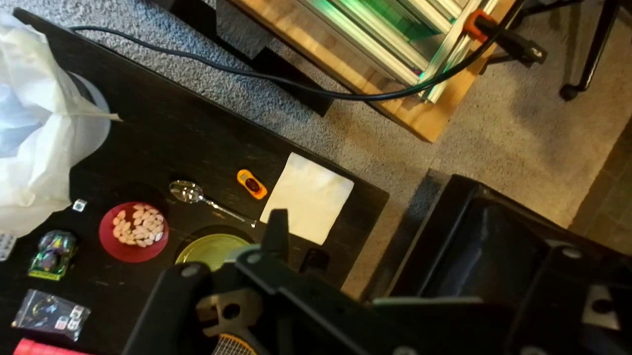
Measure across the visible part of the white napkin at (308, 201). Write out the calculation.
True span: about 16.1 cm
Edges: (275, 185), (337, 216)
Span in pixels = sqrt((337 - 275)^2 + (216 - 185)^2) = 69 px
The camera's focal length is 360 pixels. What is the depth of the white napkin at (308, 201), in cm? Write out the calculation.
Depth = focal length * true span / span in pixels = 360 * 16.1 / 69 = 84.0 cm
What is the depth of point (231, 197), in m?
0.77
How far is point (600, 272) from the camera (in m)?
0.11
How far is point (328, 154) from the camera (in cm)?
126.0
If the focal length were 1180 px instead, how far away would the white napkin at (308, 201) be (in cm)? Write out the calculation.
Depth = focal length * true span / span in pixels = 1180 * 16.1 / 69 = 275.3 cm
